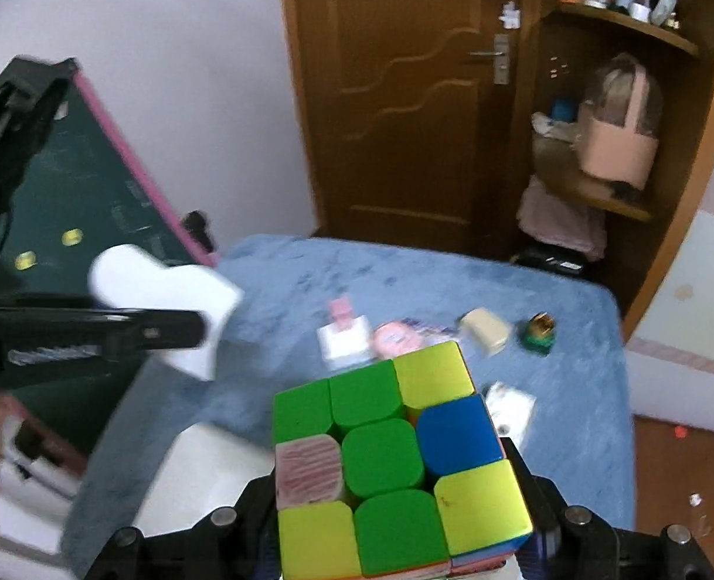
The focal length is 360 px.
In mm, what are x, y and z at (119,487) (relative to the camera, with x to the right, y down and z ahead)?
(-311, 226, 333)

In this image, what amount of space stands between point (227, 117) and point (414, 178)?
762 millimetres

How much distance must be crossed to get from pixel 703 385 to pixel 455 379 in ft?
3.979

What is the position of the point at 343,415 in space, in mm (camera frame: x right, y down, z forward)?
(-4, 30, 84)

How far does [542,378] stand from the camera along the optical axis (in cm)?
37.5

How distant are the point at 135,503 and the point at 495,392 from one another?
0.441 meters

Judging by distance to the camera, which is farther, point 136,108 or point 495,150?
point 495,150

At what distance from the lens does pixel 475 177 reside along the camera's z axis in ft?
4.268

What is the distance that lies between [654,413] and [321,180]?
5.352 ft

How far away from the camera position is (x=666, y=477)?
2.358 feet

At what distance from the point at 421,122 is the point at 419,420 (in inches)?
53.35

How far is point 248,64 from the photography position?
1.033 meters

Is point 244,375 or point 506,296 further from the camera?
point 506,296

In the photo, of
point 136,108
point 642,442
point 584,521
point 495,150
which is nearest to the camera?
point 584,521

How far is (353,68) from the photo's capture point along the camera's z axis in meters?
1.187

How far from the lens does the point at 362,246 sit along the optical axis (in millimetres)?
603

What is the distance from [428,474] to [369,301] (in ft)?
1.428

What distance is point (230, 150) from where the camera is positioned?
109.9 cm

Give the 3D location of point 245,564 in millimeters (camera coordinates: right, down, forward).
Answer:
(-26, 57, 59)

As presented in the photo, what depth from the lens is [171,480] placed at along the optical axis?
272 millimetres

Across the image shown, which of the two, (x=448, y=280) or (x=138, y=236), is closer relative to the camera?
(x=448, y=280)

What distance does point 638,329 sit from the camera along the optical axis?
2.351ft

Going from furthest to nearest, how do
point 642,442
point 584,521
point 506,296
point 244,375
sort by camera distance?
1. point 642,442
2. point 506,296
3. point 244,375
4. point 584,521
